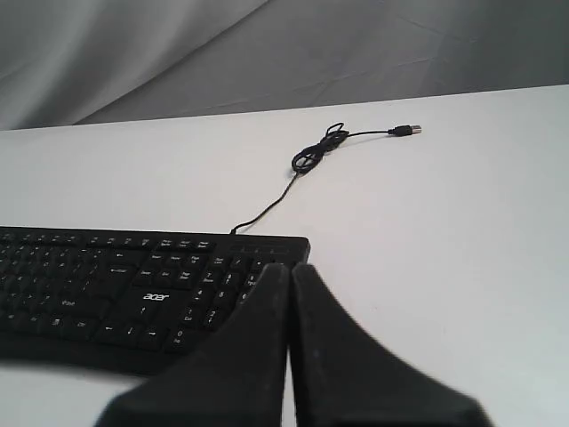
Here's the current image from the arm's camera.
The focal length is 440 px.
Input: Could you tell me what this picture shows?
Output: A black Acer keyboard lies on a white surface with its bundled USB cable stretched out behind it, while a dark gripper reaches in from the bottom edge.
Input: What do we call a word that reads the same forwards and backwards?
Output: A word that reads the same both ways is called a palindrome.
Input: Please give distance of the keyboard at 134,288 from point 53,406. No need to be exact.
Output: Best guess: 10 cm.
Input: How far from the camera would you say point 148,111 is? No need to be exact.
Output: It's about 115 cm away.
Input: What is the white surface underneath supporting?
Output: A keyboard and its cable
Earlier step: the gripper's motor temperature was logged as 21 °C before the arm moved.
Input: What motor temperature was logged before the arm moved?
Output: The motor temperature was logged as 21 °C.
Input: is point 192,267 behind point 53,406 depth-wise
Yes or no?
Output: Yes
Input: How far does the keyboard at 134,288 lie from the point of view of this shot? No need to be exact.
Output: Somewhere near 37 cm.
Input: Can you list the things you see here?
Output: Black keyboard, USB cable, white tabletop, dark gripper
